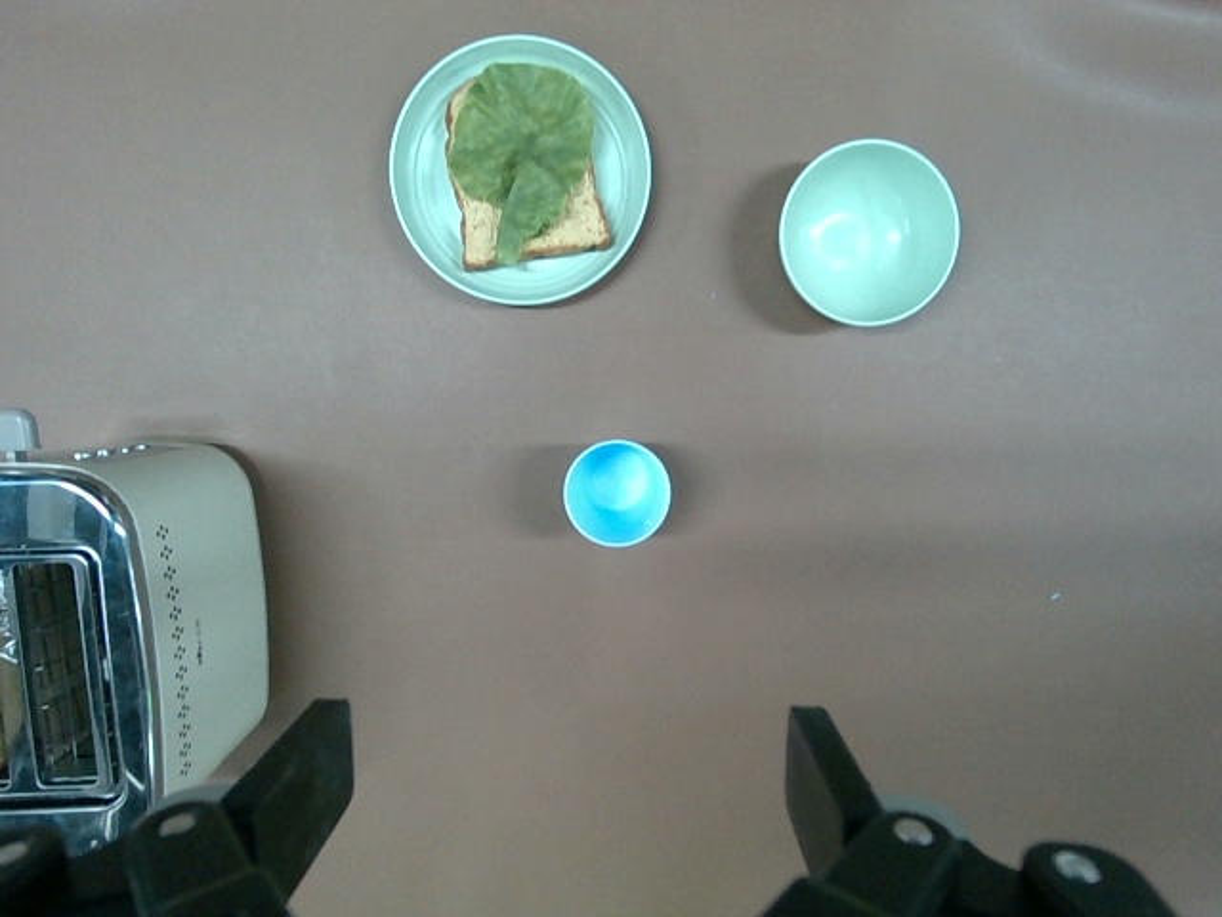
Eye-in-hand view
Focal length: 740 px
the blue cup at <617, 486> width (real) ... 8.3 centimeters
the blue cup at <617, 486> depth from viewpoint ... 61.0 centimeters
